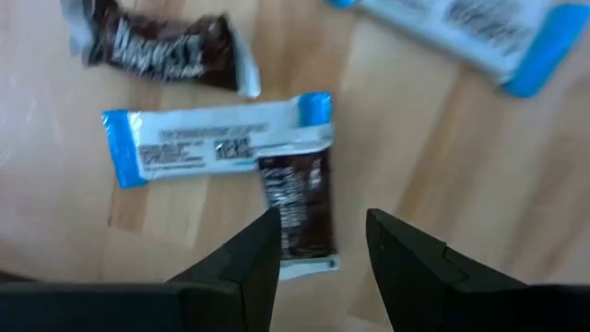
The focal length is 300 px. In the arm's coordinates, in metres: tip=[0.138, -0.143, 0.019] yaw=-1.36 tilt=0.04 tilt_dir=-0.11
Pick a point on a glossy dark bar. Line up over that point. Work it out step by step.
Glossy dark bar: pixel (297, 205)
Spot straight below the gripper: (320, 195)
Offset right in the picture ≈ -0.010 m
Offset up in the picture ≈ -0.005 m
Picture right, in the arm's axes = (cos(yaw), sin(yaw)) = (cos(-1.36), sin(-1.36)) = (0.209, -0.978)
Picture up, in the arm's axes = (-sin(yaw), cos(yaw)) = (0.978, 0.209)
Move = offset right * picture right + offset up * picture up = -0.010 * (0.209, -0.978) + (-0.005) * (0.978, 0.209) = (-0.007, 0.009) m
Target = tip + move = (0.138, -0.143) + (-0.007, 0.009) = (0.131, -0.134) m
Length of the move = sqrt((-0.007)^2 + 0.009^2) = 0.011 m
Lined up to begin with (within 0.02 m)? 0.011 < 0.02, so yes
